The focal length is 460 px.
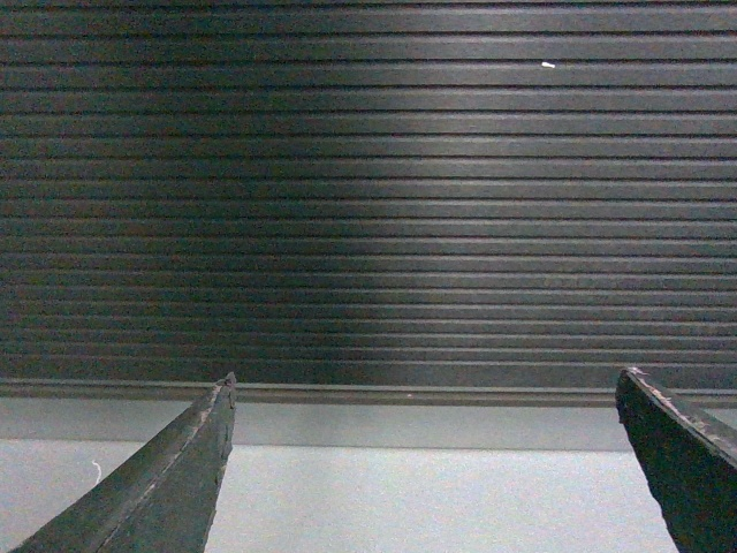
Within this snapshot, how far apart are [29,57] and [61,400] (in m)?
0.473

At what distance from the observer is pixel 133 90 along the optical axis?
456 mm

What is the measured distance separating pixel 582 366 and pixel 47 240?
68.8 cm

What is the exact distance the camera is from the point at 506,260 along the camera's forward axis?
0.546 meters

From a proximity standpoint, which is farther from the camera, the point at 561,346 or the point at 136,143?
the point at 561,346

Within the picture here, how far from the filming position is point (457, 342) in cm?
60.5

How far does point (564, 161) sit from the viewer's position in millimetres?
485

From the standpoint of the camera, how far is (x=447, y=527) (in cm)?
65.9

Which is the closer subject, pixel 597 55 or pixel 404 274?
pixel 597 55

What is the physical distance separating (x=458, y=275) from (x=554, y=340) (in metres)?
0.161

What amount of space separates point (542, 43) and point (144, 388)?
653 mm

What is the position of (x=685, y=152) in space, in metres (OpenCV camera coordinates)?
(0.319, -0.139, 0.475)

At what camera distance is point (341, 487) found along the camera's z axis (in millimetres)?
710

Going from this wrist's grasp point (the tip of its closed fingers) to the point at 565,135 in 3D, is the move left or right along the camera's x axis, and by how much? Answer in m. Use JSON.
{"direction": "right", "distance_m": 0.184}

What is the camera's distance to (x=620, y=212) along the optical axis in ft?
1.677

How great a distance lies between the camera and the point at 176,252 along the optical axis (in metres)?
0.545

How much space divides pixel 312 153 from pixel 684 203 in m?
0.408

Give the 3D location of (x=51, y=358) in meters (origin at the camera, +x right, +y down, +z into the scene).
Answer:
(-0.449, 0.100, 0.633)

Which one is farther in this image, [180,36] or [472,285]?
[472,285]

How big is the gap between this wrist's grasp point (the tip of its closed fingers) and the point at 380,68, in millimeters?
414

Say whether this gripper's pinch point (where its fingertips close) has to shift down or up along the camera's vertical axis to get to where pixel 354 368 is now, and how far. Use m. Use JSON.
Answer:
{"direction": "down", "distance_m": 0.089}

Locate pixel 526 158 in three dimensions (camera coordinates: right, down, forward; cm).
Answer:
(15.8, -13.5, 48.5)

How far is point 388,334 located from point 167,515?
1.739 feet

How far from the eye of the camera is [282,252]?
545 millimetres

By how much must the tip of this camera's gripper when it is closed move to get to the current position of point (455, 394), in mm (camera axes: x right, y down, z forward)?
(101, 129, 549)
